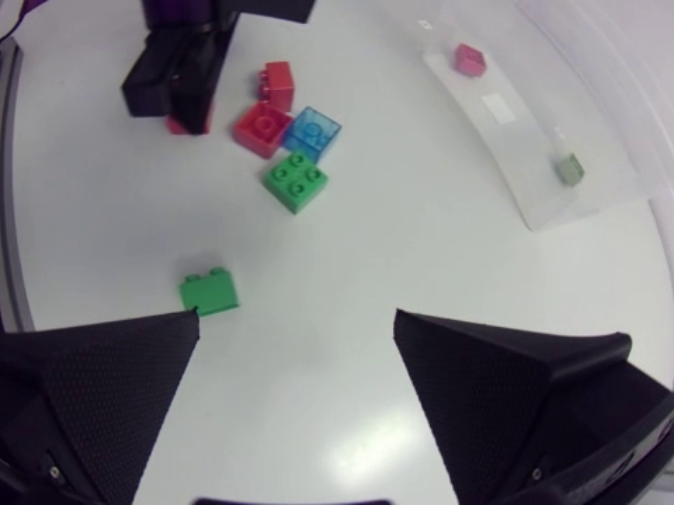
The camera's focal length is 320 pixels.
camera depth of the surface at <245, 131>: 208 millimetres.
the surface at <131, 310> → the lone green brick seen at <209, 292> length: 70 millimetres.
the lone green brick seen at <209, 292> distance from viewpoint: 171 millimetres.
